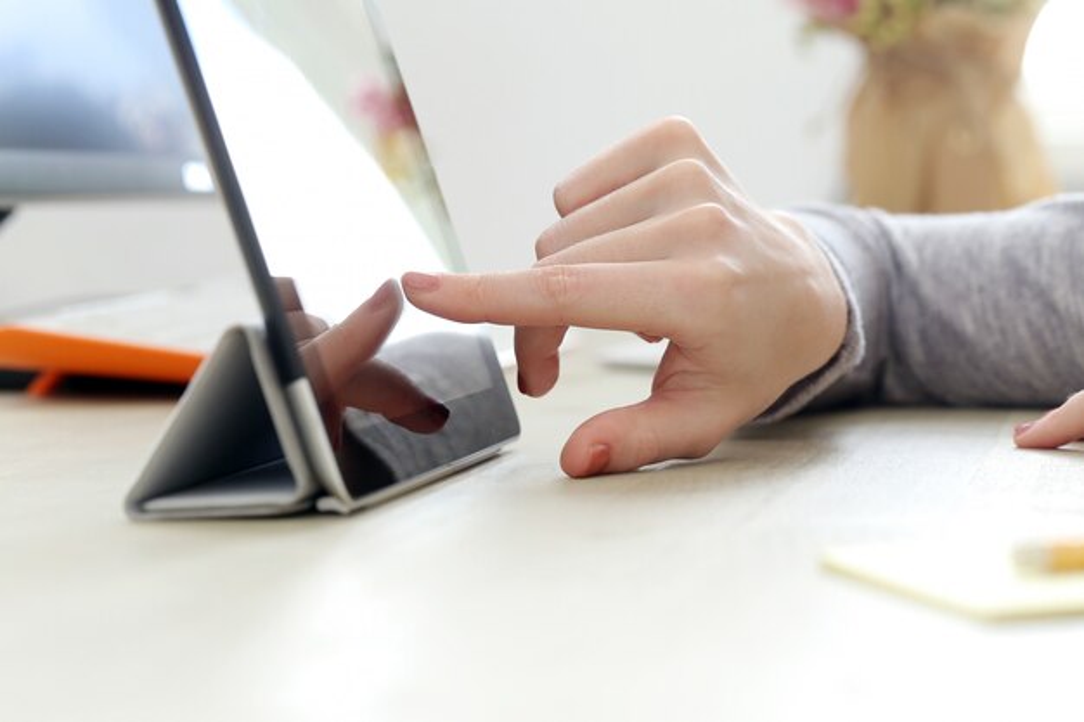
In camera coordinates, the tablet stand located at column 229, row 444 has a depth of 67.0 cm.
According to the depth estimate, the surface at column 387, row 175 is 73.3 cm from the camera.
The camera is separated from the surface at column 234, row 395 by 65.1 cm.
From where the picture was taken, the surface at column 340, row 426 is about 63.2 cm away.
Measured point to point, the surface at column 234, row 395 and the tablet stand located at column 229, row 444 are 2.5 cm apart.
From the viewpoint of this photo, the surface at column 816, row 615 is 51.3 cm away.
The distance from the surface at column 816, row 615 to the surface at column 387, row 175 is 27.9 cm.
